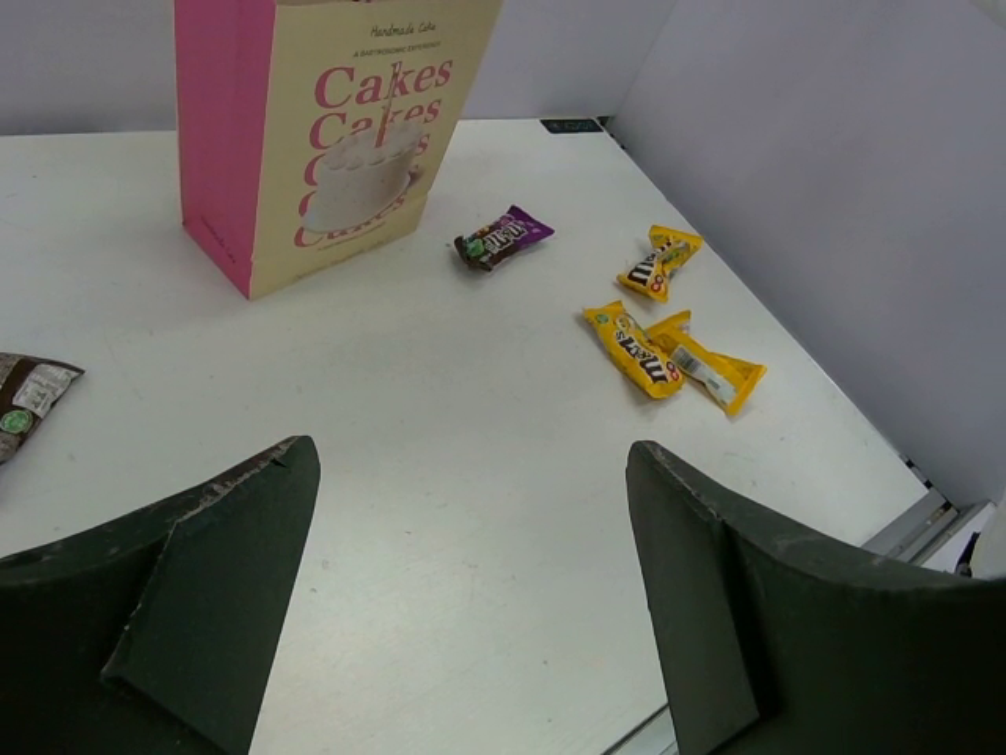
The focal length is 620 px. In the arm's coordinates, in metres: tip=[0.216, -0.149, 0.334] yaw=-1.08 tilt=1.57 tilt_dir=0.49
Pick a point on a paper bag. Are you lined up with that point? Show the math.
Paper bag: at (319, 106)
Spot straight below the gripper: (311, 717)
Error right in the image ≈ -0.081 m
Error up in the image ≈ 0.334 m
Image right, in the arm's axes = (cos(yaw), sin(yaw)) = (cos(-1.08), sin(-1.08)) = (0.471, -0.882)
Image up, in the arm's axes = (-sin(yaw), cos(yaw)) = (0.882, 0.471)
Move = error right × image right + error up × image up = -0.081 × (0.471, -0.882) + 0.334 × (0.882, 0.471) = (0.256, 0.229) m
New position = tip + move = (0.216, -0.149) + (0.256, 0.229) = (0.472, 0.080) m
Length of the move = √(0.256² + 0.229²) = 0.343 m
Lined up (within 0.02 m)? 0.343 ≥ 0.02, so no
